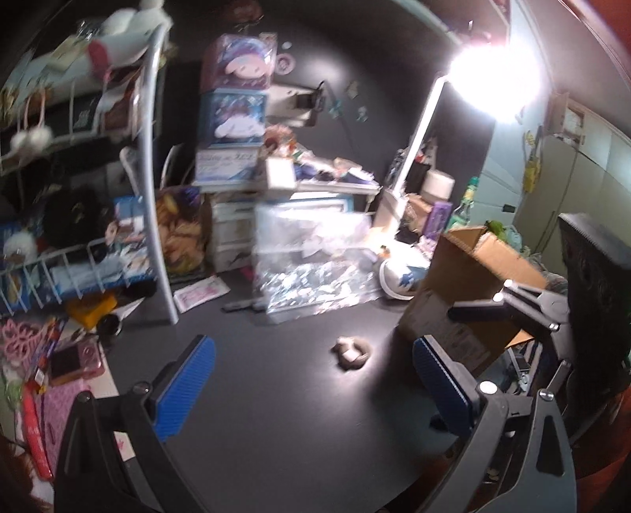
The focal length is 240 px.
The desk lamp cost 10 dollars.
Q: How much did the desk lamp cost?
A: The desk lamp cost 10 dollars.
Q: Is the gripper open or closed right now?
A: The gripper is open.
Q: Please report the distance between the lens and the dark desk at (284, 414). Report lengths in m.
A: 0.228 m
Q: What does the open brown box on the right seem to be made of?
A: It seems to be made of cardboard.
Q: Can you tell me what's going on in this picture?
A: A gripper with blue pads reaches over a dark desk crowded with boxes, bags, shelves and other clutter, lit by a bright lamp.
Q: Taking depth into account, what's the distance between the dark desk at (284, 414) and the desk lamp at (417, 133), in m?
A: 0.560 m
